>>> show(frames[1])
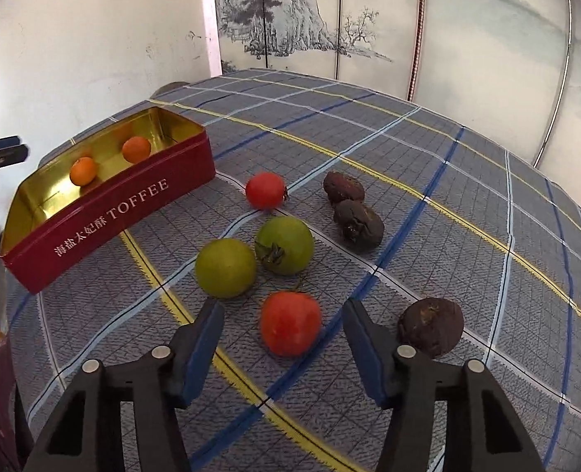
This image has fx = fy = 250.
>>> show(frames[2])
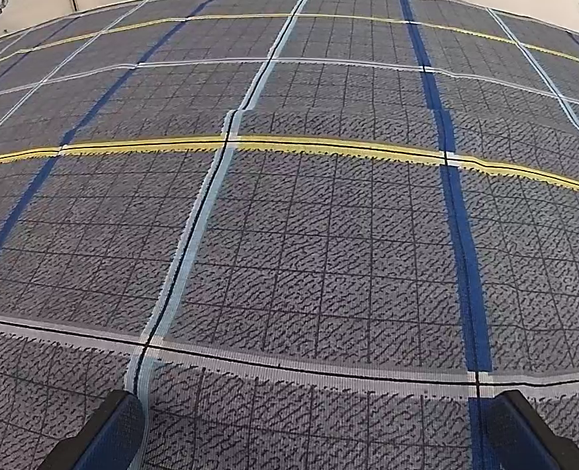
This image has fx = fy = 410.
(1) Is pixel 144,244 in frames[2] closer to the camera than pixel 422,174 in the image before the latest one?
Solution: yes
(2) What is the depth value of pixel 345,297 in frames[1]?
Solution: 15.2 centimetres
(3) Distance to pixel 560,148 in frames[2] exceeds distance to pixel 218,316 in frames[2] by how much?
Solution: 6.0 centimetres
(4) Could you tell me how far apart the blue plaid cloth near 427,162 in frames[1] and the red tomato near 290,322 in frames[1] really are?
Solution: 26.6 centimetres
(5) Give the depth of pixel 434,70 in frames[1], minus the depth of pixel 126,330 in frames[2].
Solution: 46.3 centimetres
